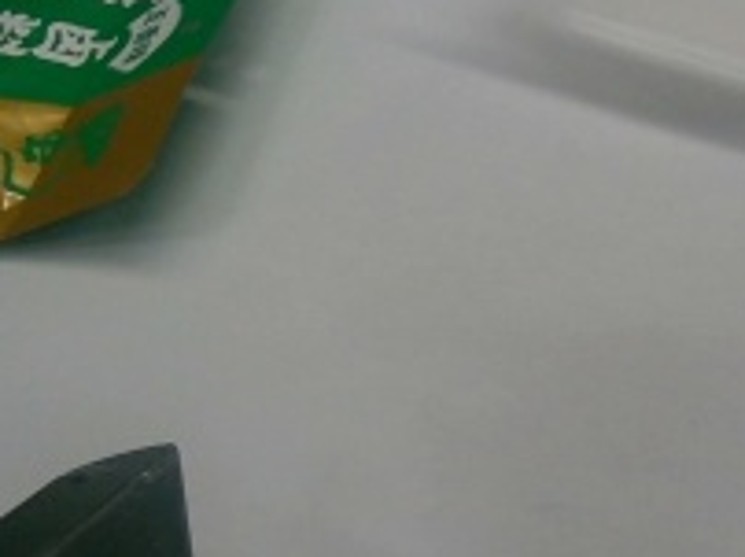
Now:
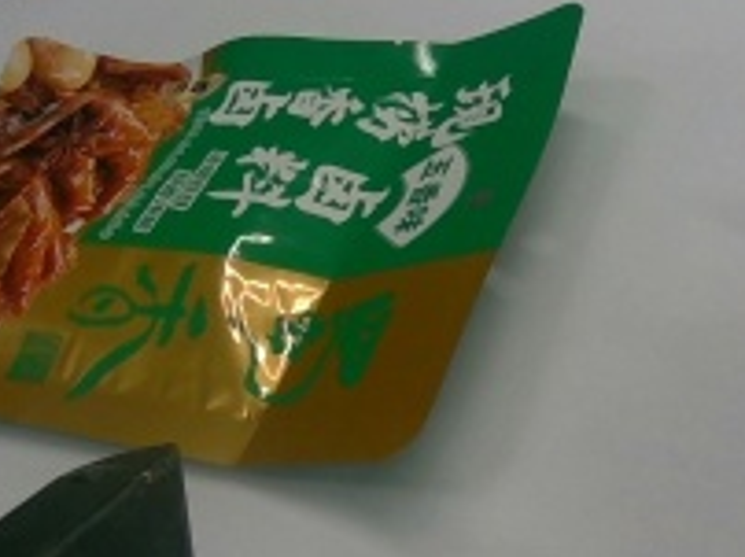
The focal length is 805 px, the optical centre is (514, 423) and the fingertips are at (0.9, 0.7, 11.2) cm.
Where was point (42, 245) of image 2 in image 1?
out of view
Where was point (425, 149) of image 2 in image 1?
[147, 5]
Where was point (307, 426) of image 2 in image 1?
[59, 199]
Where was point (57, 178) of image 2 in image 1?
out of view
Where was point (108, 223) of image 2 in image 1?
out of view
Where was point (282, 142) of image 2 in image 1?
[14, 7]
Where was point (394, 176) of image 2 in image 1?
[121, 27]
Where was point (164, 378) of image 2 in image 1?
out of view
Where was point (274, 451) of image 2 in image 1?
[33, 222]
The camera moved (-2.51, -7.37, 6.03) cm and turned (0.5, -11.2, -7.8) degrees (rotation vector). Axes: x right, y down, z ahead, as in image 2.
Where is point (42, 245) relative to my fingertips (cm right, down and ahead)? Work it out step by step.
In image 1: out of view, so can't triangulate
Estimated depth ≈ 23.2 cm
Right of the camera ≈ -13.8 cm
Down from the camera ≈ -5.2 cm
Offset = (right, down, depth) - fingertips = (-13.8, -5.2, 23.2) - (0.9, 0.7, 11.2) = (-14.7, -5.9, 12.0) cm
Between the fingers? no
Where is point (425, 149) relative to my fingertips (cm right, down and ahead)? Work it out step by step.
In image 1: (147, 5)
Lens distortion: small
Corrected for the turn = (147, 5) rotated by (-0.5, 11.2, 7.8) degrees = (379, 5)
Shift in y = 5 - 149 = -144 px
Pixels from centre = 5 - 423 = -418 px
Depth = (focal length · move down - pixels from centre · move ahead) / shift = (805 · (-7.37) - (-418) · 6.03) / (-144) = (-5932.85 - (-2520.54)) / (-144) = -3412.31 / (-144) = 23.7 cm
Right of the camera = (x - centre x) · depth / focal length = (425 - 514) · 23.7 / 805 = -2.6 cm
Down from the camera = (y - centre y) · depth / focal length = (149 - 423) · 23.7 / 805 = -8.1 cm
Offset = (right, down, depth) - fingertips = (-2.6, -8.1, 23.7) - (0.9, 0.7, 11.2) = (-3.5, -8.8, 12.5) cm
Between the fingers? no
